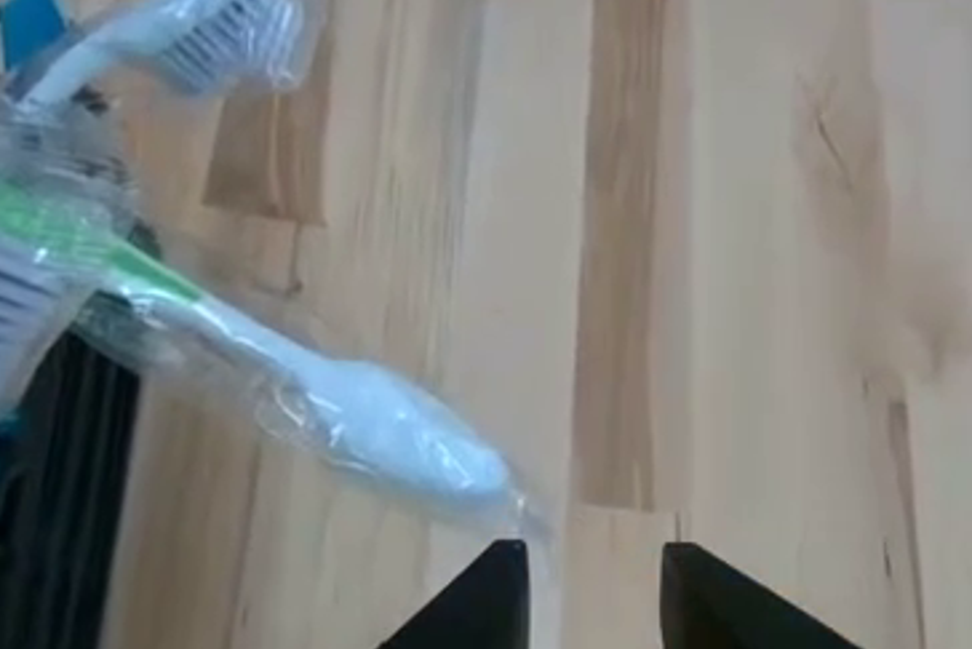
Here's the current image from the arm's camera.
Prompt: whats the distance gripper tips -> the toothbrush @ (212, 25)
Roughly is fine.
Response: 10 centimeters

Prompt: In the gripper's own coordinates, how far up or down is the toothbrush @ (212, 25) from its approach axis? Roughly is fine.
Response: 7 centimeters up

